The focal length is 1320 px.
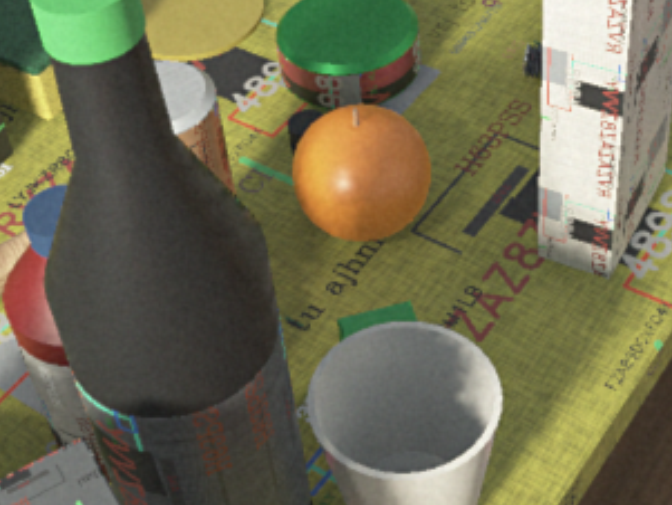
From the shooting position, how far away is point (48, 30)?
36.0 centimetres

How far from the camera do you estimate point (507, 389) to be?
628 mm

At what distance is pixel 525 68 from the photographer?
0.76 m

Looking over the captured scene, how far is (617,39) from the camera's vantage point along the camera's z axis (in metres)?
0.56

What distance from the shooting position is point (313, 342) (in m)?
0.66

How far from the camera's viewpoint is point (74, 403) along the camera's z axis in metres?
0.57

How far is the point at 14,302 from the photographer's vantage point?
548mm

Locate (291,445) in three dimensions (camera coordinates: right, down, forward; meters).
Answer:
(-0.017, 0.072, 0.504)

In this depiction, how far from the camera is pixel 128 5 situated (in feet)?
1.18

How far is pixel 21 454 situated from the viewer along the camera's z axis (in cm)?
62.6

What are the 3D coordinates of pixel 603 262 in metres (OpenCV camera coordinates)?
(0.133, 0.005, 0.661)
